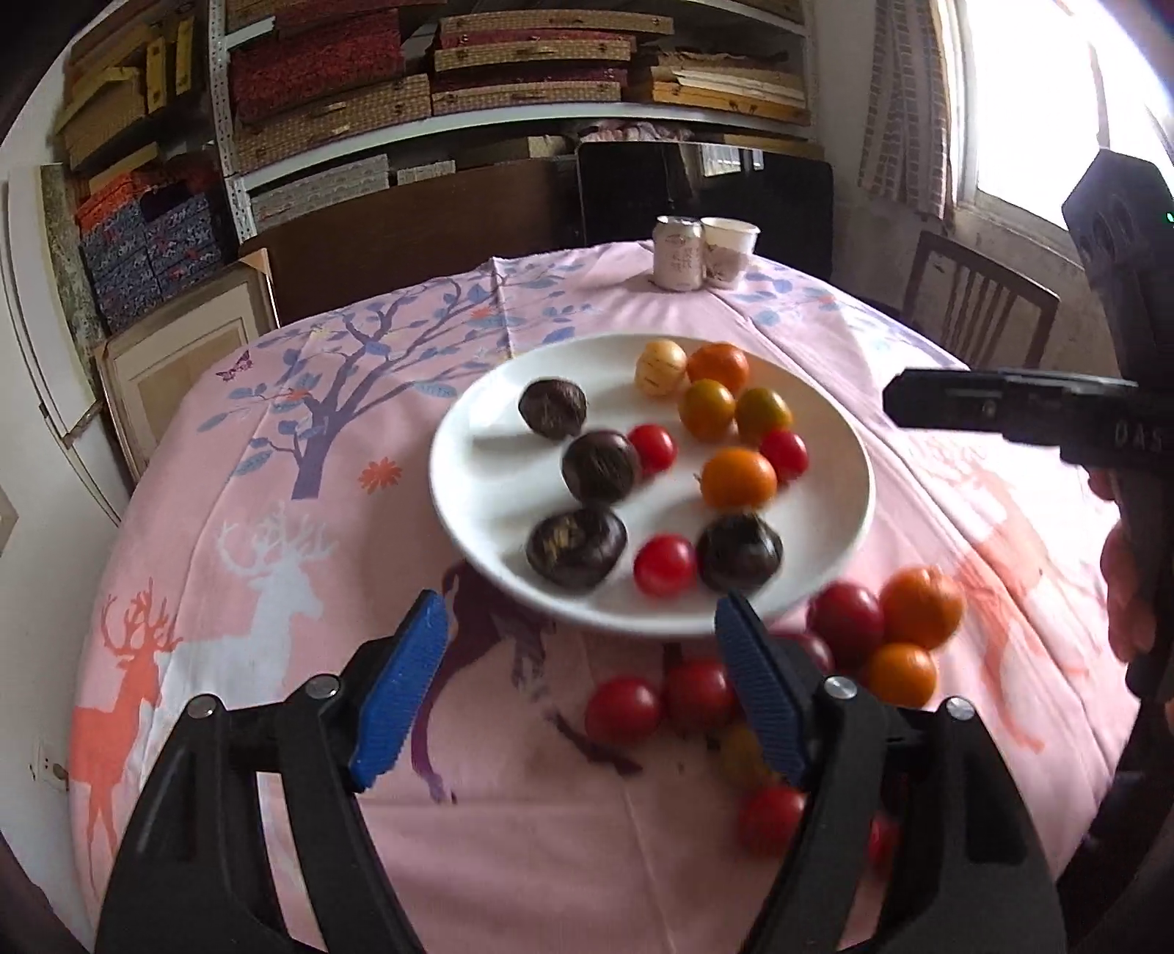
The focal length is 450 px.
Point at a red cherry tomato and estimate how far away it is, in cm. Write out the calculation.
Location: (666, 561)
Edge pixels: (633, 565), (696, 565)
Apparent size = 696 - 633 = 63 px
Physical size ~ 2.8 cm
Distance = focal length * physical size / apparent size = 450 * 2.8 / 63 = 20.0 cm
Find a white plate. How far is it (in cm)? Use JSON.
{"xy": [495, 475], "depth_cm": 26.4}
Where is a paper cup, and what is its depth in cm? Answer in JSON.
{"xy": [731, 240], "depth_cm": 47.5}
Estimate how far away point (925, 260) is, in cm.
66.3
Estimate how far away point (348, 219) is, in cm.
91.6
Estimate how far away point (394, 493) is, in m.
0.273
